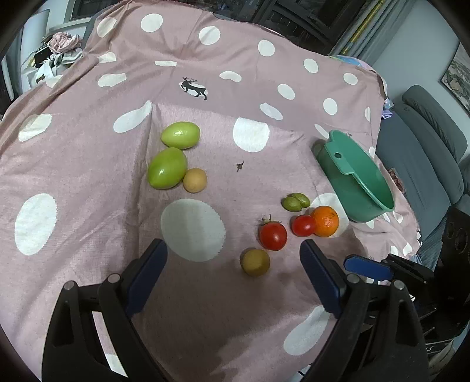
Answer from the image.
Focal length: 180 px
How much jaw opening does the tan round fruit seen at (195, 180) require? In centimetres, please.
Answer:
2.6 centimetres
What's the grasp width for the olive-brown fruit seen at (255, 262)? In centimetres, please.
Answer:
2.9 centimetres
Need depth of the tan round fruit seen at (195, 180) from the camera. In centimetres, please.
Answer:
18.5 centimetres
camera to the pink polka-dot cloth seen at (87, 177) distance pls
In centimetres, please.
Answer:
14.6 centimetres
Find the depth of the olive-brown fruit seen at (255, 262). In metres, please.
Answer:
0.156 metres
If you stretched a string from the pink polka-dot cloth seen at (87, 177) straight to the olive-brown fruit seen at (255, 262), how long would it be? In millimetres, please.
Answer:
196 millimetres
